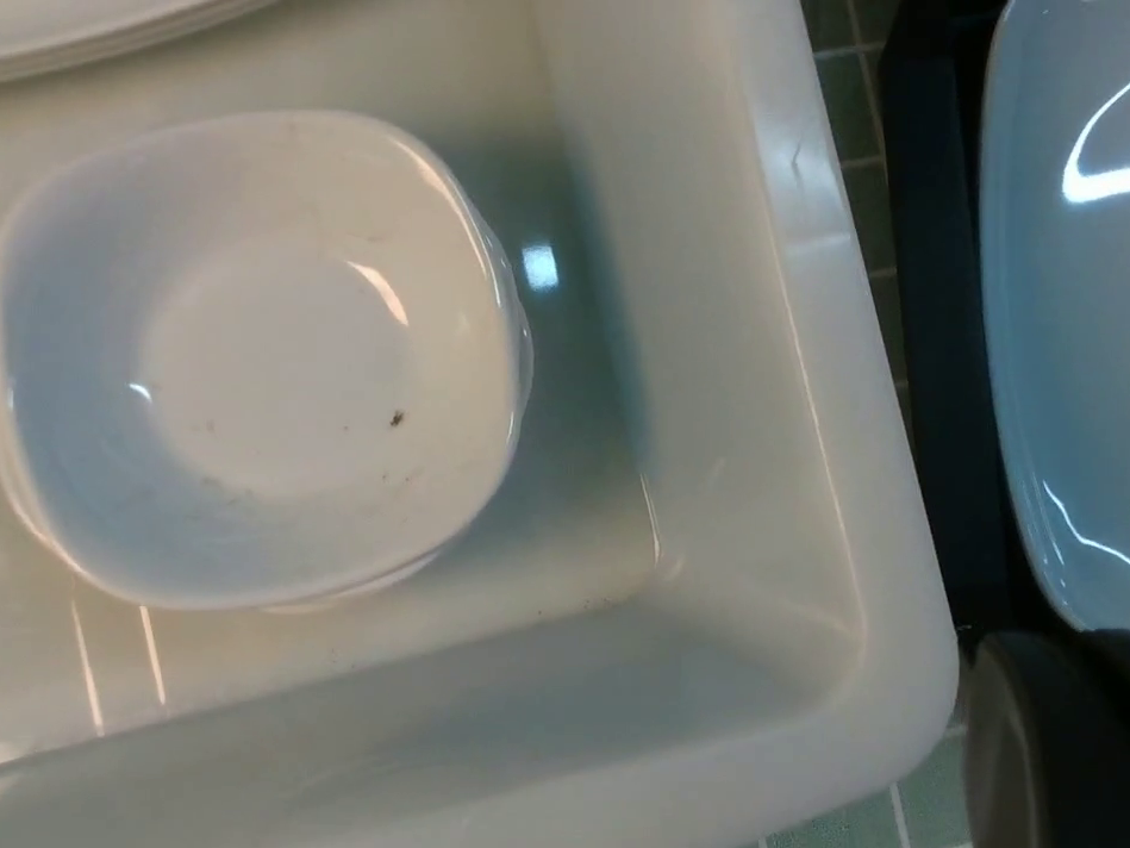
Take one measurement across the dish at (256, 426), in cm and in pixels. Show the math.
Real size ≈ 12.3 cm
Edges: (245, 114), (278, 604)
Size in pixels = √((278 − 245)² + (604 − 114)²) = 491 px
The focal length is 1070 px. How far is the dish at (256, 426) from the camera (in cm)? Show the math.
Depth = focal length × real size / size in pixels = 1070 × 12.3 / 491 = 26.8 cm
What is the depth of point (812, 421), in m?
0.219
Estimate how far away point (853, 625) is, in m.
0.219
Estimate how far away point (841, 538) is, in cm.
21.9
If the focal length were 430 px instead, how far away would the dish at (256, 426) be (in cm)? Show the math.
Depth = focal length × real size / size in pixels = 430 × 12.3 / 491 = 10.8 cm
